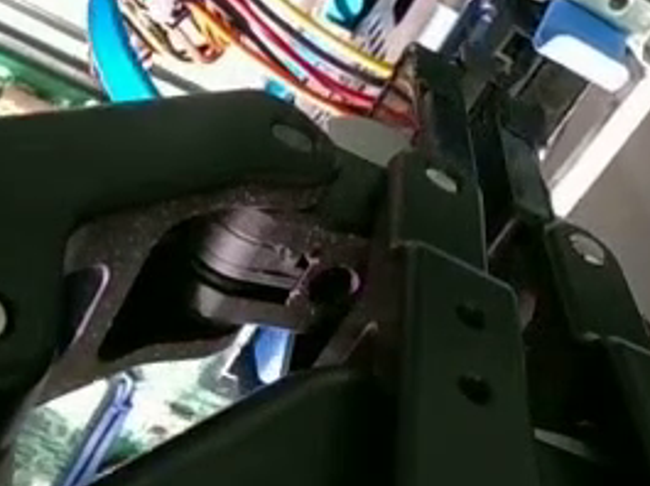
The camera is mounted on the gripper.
Question: Find the real distance, not the image one, between the spot at <84, 246> and the spot at <298, 391>. Measure in centimetres. Answer in JSON.
Answer: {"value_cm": 2.2}

Question: Find the real distance, not the image one, between the spot at <447, 418> and the spot at <322, 276>. Measure in centimetres. Answer in JSON.
Answer: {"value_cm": 3.9}

Question: Find the real distance, not the image one, between the spot at <435, 445> and the spot at <65, 369>. Measure in centimetres. Answer in JSON.
Answer: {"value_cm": 3.8}

Question: At what distance from the camera does the spot at <298, 391> appear in centimetres? Answer in JSON.
Answer: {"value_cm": 8.6}

Question: Camera distance of the spot at <447, 418> in centimetres? Answer in JSON.
Answer: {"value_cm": 7.8}

Question: Depth of the spot at <84, 246> from the viewer in centimetres? Answer in JSON.
Answer: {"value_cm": 8.7}

Question: For the spot at <322, 276> and the spot at <435, 445>, which is farther from the camera? Answer in JSON.
Answer: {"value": "spot at <322, 276>"}

Question: What's the distance to the spot at <430, 376> from the camera position in centimetres? Answer in JSON.
Answer: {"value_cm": 8.2}

